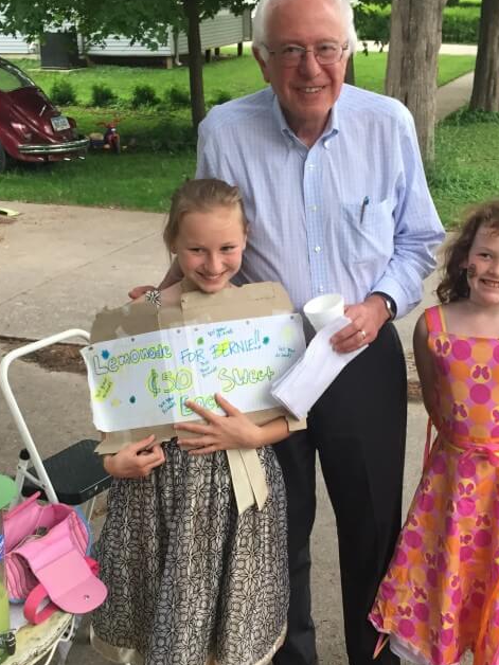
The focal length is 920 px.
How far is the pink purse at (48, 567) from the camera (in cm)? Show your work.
Opposite edges: (34, 495), (34, 623)
Real span ≈ 29.1 cm
Span in pixels = 623 - 495 = 128 px
Distance from the camera = focal length * real span / span in pixels = 920 * 29.1 / 128 = 209.2 cm
